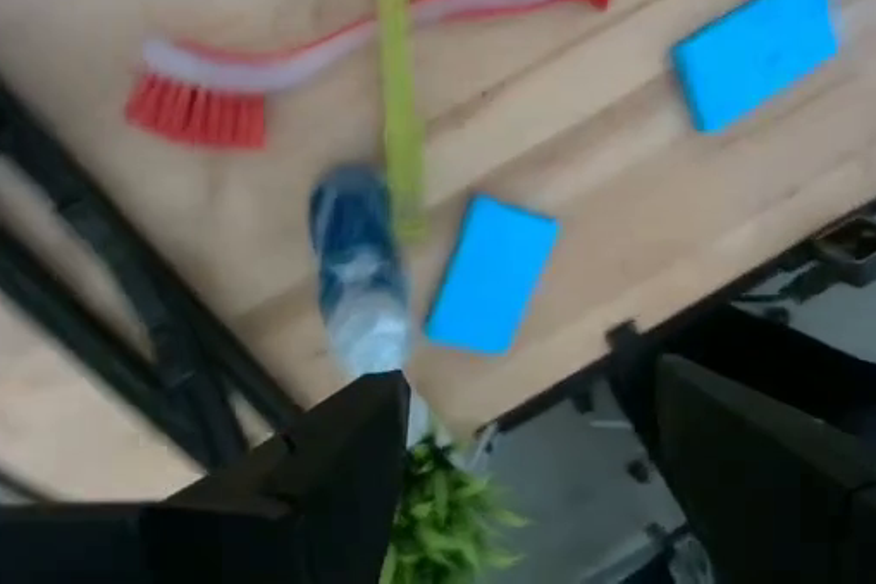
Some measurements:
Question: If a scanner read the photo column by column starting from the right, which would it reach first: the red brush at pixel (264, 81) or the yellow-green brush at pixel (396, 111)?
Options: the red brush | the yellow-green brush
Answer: the yellow-green brush

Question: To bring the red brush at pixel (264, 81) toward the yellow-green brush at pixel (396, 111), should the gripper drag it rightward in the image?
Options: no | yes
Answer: yes

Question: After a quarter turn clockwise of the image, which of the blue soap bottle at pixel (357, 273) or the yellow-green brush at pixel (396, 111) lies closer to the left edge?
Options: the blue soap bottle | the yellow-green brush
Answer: the blue soap bottle

